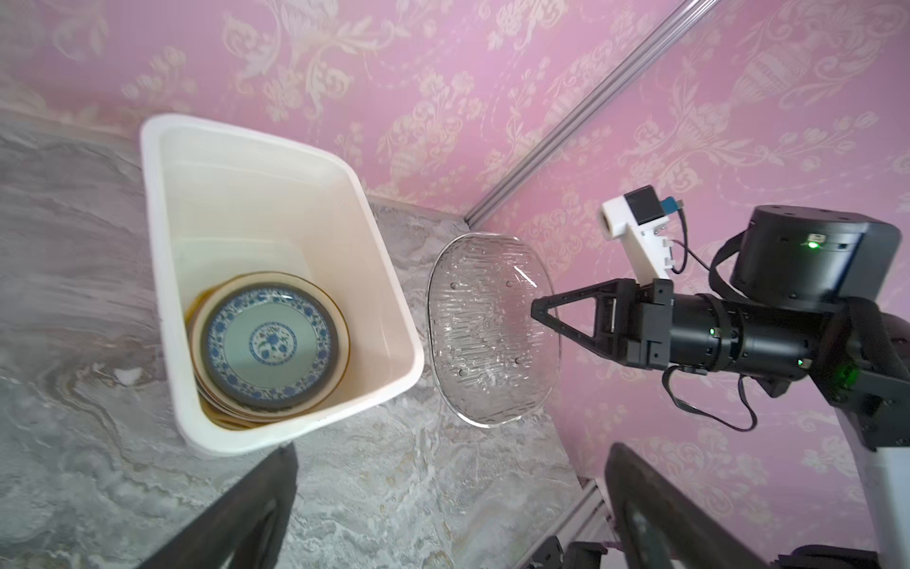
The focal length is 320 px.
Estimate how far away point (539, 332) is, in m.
0.30
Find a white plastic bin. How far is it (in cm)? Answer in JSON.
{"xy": [257, 202], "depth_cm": 45.8}
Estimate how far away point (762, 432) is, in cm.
56.8
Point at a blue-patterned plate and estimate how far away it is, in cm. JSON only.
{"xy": [270, 333], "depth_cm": 40.6}
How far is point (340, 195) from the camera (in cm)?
47.5
